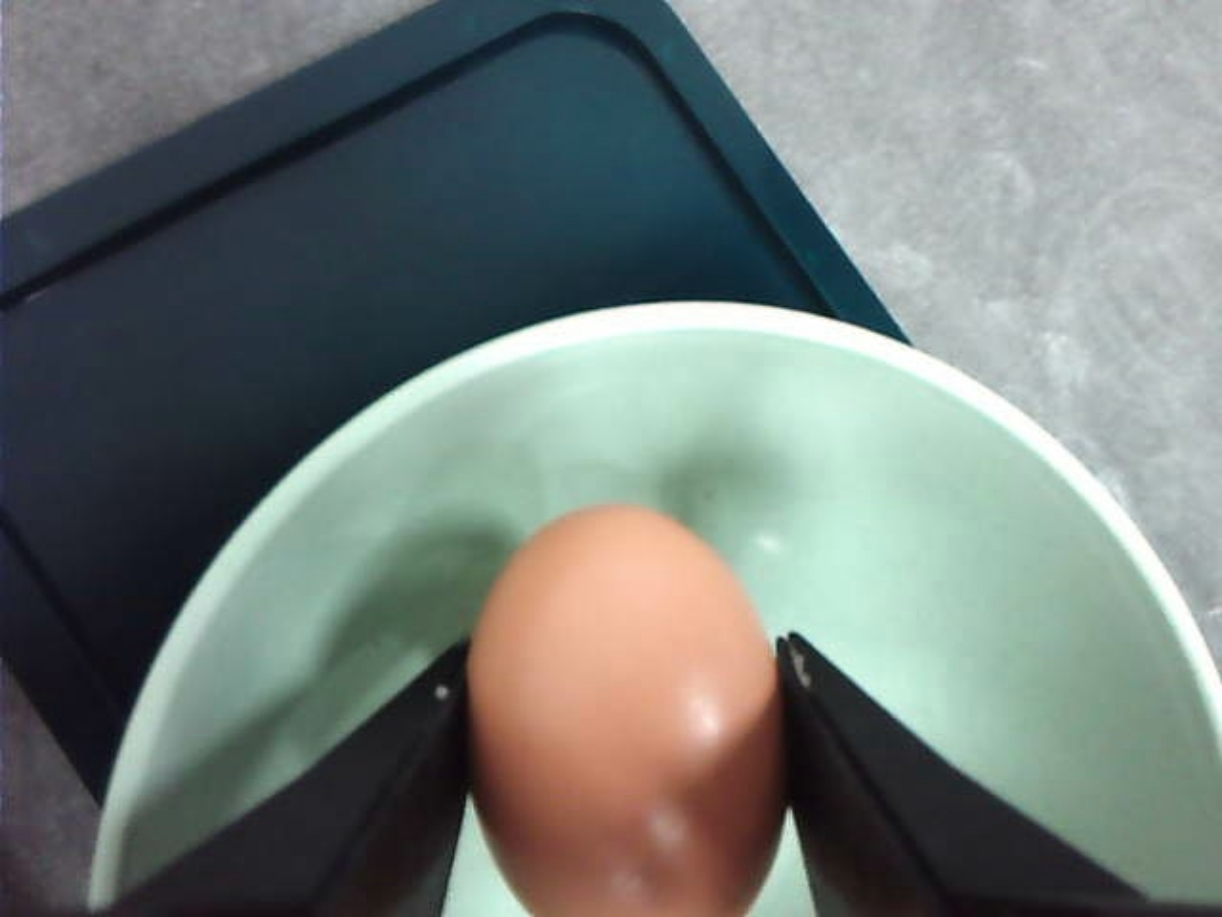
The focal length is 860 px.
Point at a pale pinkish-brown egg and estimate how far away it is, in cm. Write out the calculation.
Position in the image: (631, 755)
Edge pixels: (472, 718), (779, 706)
Apparent size = sqrt((779 - 472)^2 + (718 - 706)^2) = 307 px
Actual size ≈ 3.7 cm
Depth = focal length * actual size / apparent size = 860 * 3.7 / 307 = 10.4 cm
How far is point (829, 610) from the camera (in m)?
0.153
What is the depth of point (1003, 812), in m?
0.081
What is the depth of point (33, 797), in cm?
13.9
